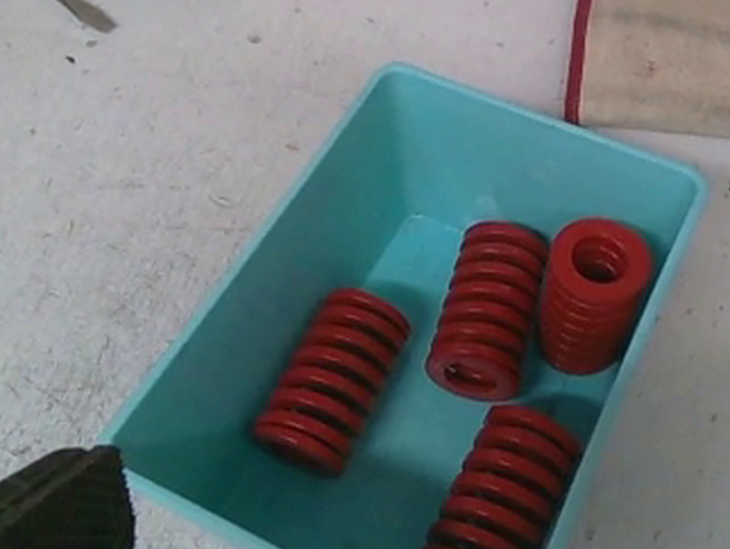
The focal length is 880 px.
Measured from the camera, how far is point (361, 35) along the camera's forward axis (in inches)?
14.96

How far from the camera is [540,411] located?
0.256 m

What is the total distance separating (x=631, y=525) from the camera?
10.45 inches

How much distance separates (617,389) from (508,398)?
0.066 m

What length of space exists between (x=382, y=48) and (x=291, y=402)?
17.5 cm

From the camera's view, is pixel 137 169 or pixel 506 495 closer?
pixel 506 495

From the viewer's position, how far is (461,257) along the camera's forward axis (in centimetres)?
29.2

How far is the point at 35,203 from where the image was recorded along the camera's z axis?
1.139 ft

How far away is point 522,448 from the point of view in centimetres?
25.3

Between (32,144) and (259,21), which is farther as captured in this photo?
(259,21)

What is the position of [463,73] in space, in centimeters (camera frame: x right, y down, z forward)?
(4.1, -8.5, 36.4)

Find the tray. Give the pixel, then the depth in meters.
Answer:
(361,105), 0.267 meters

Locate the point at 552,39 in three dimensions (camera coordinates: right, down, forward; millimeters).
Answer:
(81, -102, 370)

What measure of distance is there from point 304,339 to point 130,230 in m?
0.095

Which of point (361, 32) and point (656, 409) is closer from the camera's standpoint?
point (656, 409)

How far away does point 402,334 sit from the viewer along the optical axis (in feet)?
0.927

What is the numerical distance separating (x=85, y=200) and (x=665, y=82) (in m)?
0.228

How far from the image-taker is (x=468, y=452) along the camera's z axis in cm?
27.9
